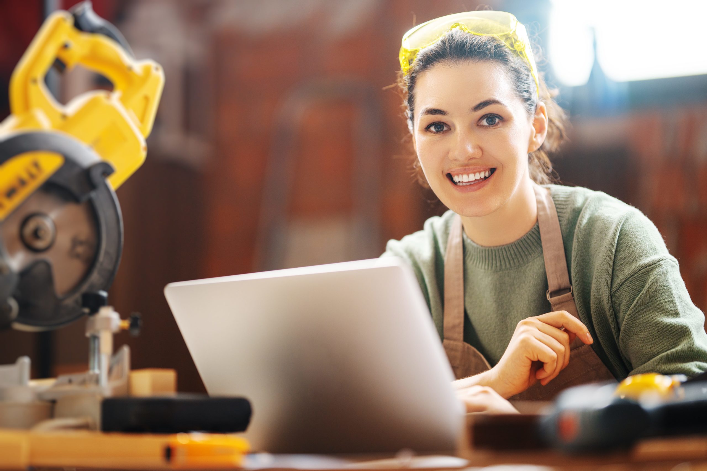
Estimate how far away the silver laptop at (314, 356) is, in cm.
171.7
